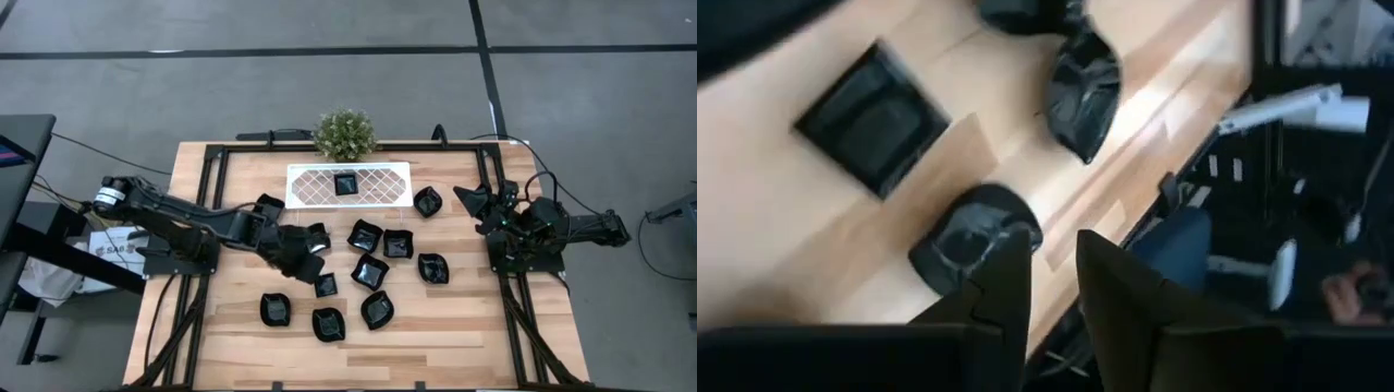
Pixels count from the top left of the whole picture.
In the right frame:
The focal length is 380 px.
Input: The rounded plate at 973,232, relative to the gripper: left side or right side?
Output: Looks like left.
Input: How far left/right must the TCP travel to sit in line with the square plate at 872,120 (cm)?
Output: Should be 9.1 cm to the left.
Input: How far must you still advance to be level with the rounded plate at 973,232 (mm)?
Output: 127 mm along the approach axis.
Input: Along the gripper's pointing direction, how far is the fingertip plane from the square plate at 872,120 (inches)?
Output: Roughly 4.2 in.
